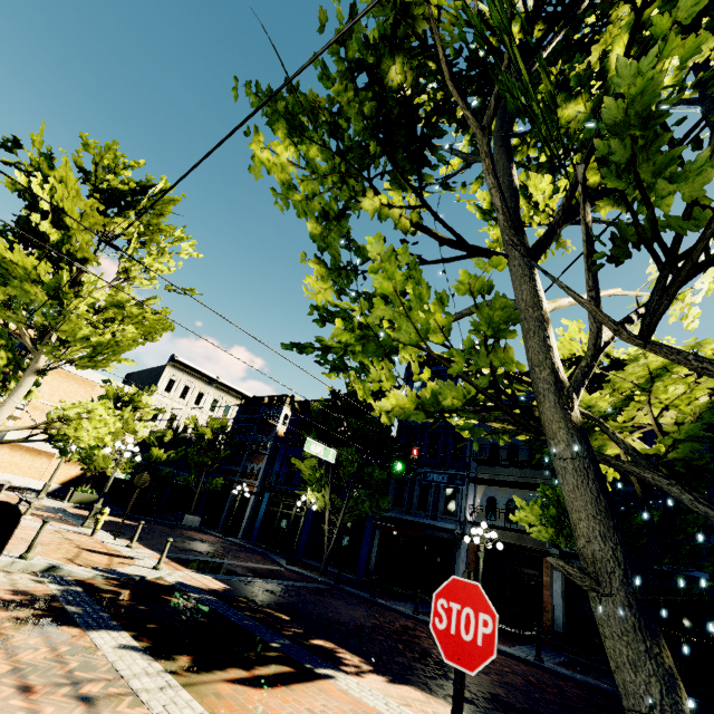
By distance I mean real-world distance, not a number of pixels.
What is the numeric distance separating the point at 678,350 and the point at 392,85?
93.7 inches

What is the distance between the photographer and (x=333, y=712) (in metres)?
5.04

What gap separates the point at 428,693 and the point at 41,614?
686 cm

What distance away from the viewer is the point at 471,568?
16922 millimetres

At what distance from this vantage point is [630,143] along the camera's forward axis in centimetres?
133

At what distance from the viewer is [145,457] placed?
2505 cm

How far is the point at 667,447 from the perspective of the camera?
2.30 metres

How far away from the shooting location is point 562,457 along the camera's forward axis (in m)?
1.95

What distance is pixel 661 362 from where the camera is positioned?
316cm

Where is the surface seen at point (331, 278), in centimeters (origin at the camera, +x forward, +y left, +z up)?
(396, 28, 87)

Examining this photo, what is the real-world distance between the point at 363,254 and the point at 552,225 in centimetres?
165

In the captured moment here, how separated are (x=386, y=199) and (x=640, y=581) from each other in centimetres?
294

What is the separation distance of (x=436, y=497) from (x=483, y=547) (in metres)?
6.14

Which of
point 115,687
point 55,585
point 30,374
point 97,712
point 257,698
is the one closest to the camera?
point 97,712

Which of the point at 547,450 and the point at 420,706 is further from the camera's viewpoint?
the point at 420,706

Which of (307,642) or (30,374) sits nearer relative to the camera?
(307,642)

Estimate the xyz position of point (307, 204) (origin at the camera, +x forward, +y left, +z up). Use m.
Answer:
(3.50, 0.49, 1.49)

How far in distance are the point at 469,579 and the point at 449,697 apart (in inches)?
266

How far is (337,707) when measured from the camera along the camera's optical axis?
5.20 metres

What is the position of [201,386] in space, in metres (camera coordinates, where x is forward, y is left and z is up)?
(37.03, 16.14, -3.07)

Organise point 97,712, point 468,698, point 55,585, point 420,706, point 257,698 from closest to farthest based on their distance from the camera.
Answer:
point 97,712
point 257,698
point 420,706
point 468,698
point 55,585

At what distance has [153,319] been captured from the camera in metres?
10.5

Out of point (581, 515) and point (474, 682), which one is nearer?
point (581, 515)
